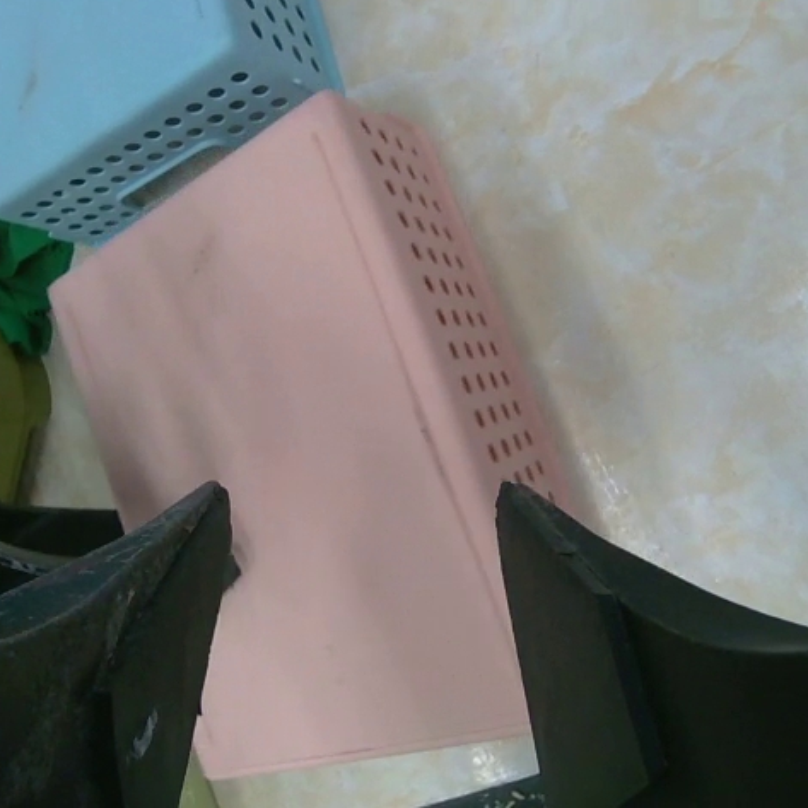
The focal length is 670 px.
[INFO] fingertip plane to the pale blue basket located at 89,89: 10 in
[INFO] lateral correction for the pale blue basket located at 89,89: left
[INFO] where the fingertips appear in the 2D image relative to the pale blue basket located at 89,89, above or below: below
